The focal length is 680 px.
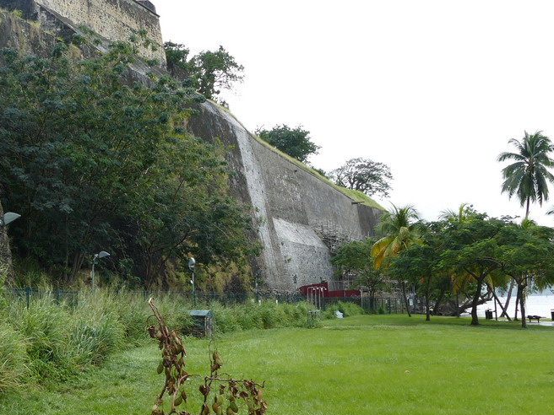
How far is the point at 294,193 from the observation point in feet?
138

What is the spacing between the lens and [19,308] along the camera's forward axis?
32.6ft

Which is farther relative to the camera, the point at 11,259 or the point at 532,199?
the point at 532,199

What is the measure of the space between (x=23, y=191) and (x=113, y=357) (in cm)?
787

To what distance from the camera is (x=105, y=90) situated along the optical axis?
1885cm

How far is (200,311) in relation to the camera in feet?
55.3

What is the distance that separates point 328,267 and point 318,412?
37.6m

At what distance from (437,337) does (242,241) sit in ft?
25.2

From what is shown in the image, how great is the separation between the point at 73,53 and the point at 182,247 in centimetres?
818

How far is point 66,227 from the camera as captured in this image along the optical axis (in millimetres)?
17647

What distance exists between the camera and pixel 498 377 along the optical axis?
1066 cm

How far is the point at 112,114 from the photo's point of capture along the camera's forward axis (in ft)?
59.7

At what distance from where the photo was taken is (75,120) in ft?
58.8

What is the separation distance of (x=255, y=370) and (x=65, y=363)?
9.67 ft

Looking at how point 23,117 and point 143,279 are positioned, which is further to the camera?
point 143,279

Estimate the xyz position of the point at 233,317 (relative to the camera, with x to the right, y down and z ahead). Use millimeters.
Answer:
(-1338, 3356, 20616)

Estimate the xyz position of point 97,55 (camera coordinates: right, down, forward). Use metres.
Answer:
(-6.71, -5.71, 24.96)

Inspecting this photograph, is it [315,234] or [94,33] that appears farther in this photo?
[315,234]

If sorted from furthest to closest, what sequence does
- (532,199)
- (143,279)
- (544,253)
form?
(532,199), (544,253), (143,279)

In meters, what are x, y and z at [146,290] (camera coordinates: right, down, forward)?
(-3.95, 2.52, 20.22)

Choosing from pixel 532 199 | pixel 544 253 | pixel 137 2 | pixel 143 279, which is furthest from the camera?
pixel 532 199

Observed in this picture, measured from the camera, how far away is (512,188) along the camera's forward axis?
41836 millimetres

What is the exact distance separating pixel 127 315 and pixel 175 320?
1.80 m
